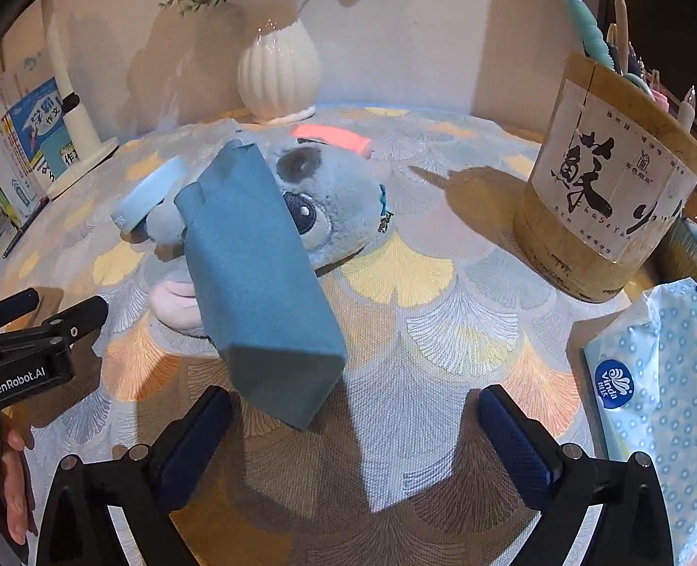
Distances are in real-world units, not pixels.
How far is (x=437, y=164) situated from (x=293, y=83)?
0.531ft

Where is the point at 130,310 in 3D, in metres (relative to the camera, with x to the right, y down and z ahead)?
(-0.129, 0.014, 0.139)

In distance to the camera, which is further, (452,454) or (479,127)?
(479,127)

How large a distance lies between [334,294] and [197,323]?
0.217 feet

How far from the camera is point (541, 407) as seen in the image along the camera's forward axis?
100 mm

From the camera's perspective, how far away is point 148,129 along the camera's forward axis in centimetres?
33.4

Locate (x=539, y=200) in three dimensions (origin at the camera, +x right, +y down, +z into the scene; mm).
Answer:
(103, -47, 131)

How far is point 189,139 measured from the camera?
251mm

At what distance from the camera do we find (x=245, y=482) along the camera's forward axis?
0.087 m

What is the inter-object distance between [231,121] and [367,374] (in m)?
0.292

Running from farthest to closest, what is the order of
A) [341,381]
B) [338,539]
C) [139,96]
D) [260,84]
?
[139,96] > [260,84] > [341,381] > [338,539]

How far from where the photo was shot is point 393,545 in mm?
72

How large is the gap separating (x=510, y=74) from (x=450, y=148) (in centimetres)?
21.2

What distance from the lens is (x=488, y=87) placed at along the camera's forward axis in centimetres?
30.0

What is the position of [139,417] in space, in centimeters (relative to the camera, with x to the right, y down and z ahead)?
(-10.1, 6.3, 10.4)

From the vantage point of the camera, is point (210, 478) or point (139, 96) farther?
point (139, 96)

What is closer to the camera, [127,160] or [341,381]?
[341,381]

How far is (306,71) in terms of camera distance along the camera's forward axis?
0.774 feet

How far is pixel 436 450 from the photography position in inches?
3.69

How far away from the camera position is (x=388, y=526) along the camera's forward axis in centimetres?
7.7

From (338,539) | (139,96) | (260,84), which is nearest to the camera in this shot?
(338,539)

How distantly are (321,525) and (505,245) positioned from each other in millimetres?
170

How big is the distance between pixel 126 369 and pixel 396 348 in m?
0.139
